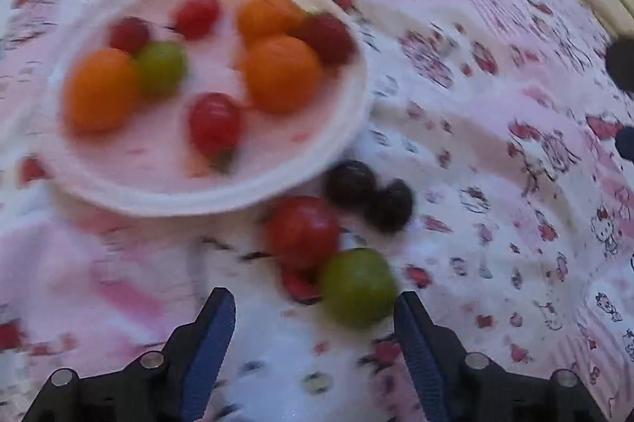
The breadth of the green fruit near [358, 288] is about 31 mm.
Of the bedspread near [498, 47] and the green fruit near [358, 288], the more remote from the camera is the bedspread.
Of the two, the white plate near [343, 122] and the red fruit near [303, 233], the one nearest the camera is the red fruit.
The bedspread near [498, 47] lies at a distance from the white plate near [343, 122] of about 189 mm.
